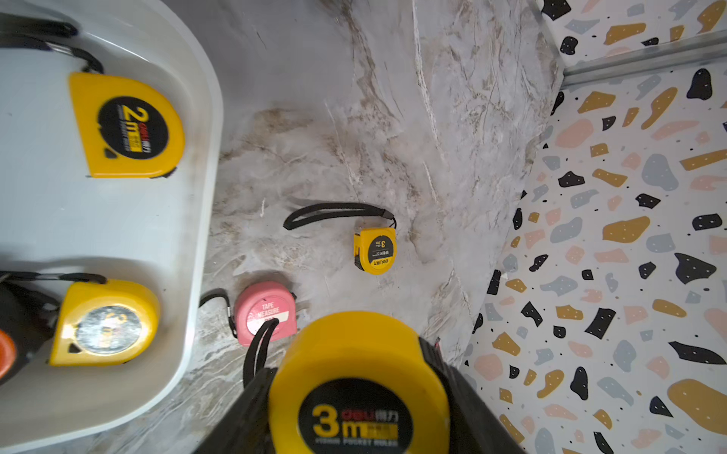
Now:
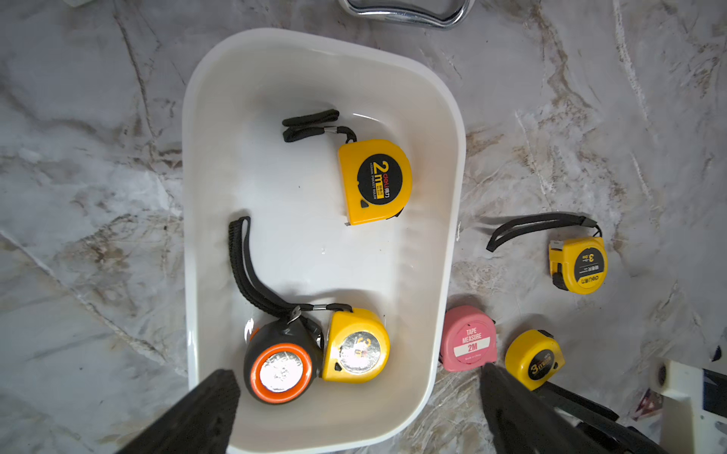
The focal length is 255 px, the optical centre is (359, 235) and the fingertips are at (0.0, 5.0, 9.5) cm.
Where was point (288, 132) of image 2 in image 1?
out of view
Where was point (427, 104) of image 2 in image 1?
[178, 51]
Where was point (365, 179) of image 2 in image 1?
[111, 124]
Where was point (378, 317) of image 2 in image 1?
[150, 291]
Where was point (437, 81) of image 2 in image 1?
[176, 20]
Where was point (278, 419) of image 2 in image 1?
out of view
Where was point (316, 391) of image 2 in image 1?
[41, 377]
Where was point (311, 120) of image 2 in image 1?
[15, 23]
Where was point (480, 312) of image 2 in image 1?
[280, 288]
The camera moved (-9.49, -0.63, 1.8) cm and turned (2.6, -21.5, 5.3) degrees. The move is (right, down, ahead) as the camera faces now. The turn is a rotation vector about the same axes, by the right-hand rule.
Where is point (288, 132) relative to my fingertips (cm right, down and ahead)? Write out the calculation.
In image 1: out of view, so can't triangulate
Estimated depth ≈ 19.2 cm
Right of the camera ≈ -5.4 cm
Down from the camera ≈ -7.3 cm
Offset = (right, down, depth) - fingertips = (-5.4, -7.3, 19.2) - (0.0, 5.0, 9.5) = (-5.4, -12.3, 9.7) cm
Would the fingertips close on that exact spot? no
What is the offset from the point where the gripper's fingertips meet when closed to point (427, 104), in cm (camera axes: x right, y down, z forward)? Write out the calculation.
In image 1: (178, 51)
Lens distortion: small
Without the rotation = (178, 51) rotated by (-2.6, 21.5, -5.3) degrees = (287, 107)
Disparity in x = 287 - 427 = -140 px
Pixels from centre = 287 - 359 = -72 px
Depth = (focal length × move right - pixels from centre × move ahead) / disparity = (255 × (-9.49) - (-72) × 1.8) / (-140) = (-2419.95 - (-129.6)) / (-140) = -2290.35 / (-140) = 16.4 cm
Right of the camera ≈ 4.4 cm
Down from the camera ≈ -7.9 cm
Offset = (right, down, depth) - fingertips = (4.4, -7.9, 16.4) - (0.0, 5.0, 9.5) = (4.4, -12.9, 6.9) cm
Would the fingertips close on that exact spot? no
